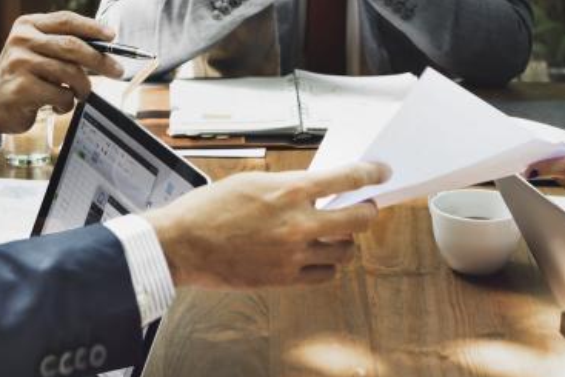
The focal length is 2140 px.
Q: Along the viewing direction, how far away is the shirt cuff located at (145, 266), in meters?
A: That's 1.808 m.
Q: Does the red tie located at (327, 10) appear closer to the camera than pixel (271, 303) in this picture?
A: no
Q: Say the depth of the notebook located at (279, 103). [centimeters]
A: 279.3 cm or so.
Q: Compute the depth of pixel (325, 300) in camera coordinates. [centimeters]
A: It's 216.7 cm away.
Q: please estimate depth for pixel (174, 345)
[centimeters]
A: 204.2 cm.
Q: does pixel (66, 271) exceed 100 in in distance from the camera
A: no
